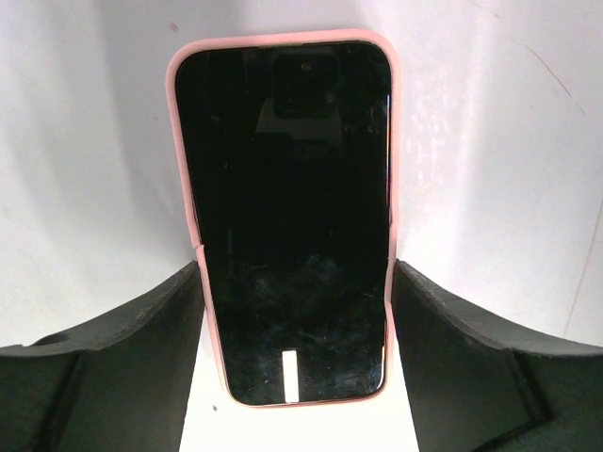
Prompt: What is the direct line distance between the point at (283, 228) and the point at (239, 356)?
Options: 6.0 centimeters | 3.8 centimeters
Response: 6.0 centimeters

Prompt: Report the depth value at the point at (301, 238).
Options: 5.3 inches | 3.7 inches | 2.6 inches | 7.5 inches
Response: 5.3 inches

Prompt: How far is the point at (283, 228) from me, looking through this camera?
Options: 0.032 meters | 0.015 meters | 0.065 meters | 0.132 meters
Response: 0.132 meters

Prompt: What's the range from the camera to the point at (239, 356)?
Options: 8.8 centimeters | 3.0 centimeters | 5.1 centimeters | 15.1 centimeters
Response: 15.1 centimeters

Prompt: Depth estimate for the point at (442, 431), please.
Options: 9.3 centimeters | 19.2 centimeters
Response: 9.3 centimeters

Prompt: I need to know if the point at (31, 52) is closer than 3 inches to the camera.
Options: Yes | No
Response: No

